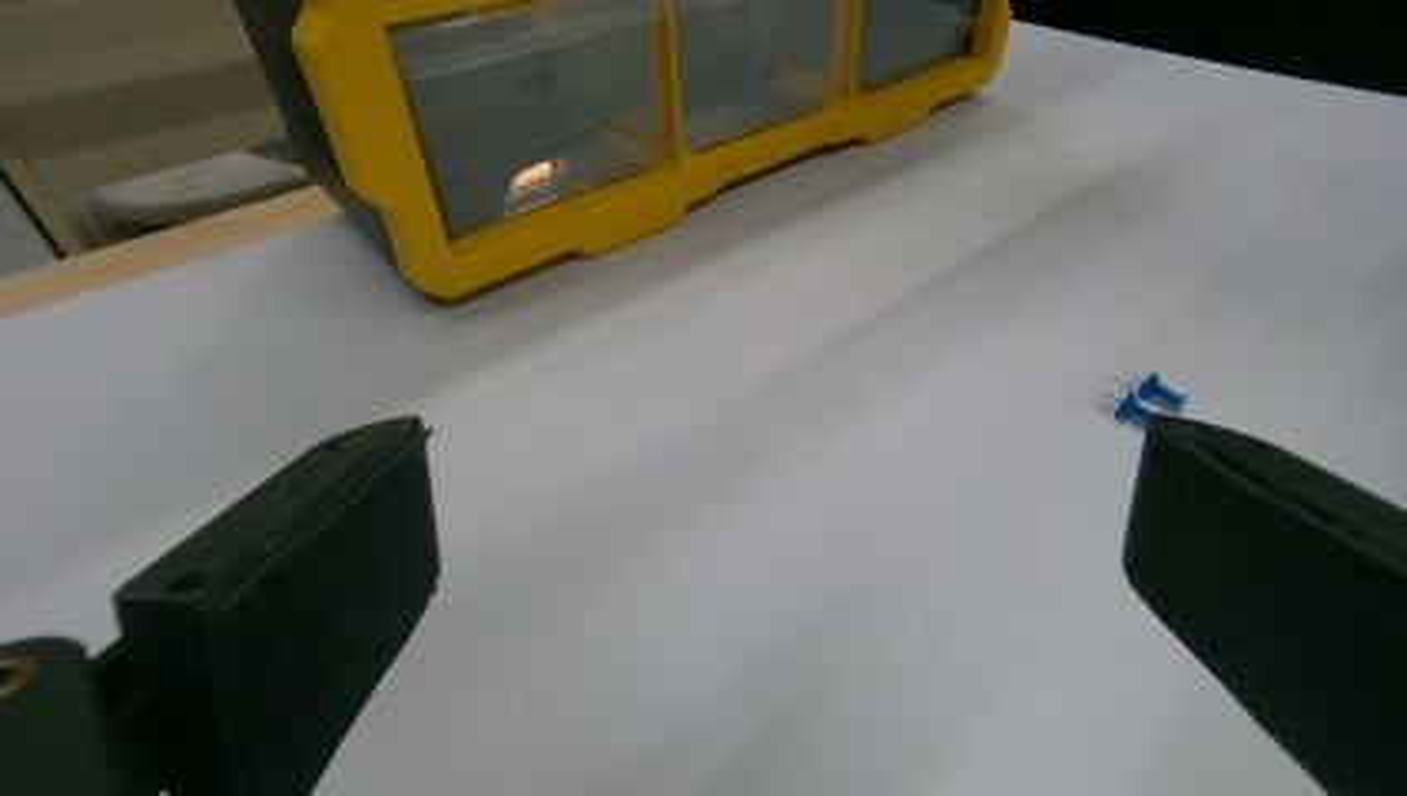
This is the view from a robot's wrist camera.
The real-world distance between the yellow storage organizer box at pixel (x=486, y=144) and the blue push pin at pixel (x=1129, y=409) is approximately 25.3 centimeters.
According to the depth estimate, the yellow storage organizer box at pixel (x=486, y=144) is 28.1 centimeters from the camera.
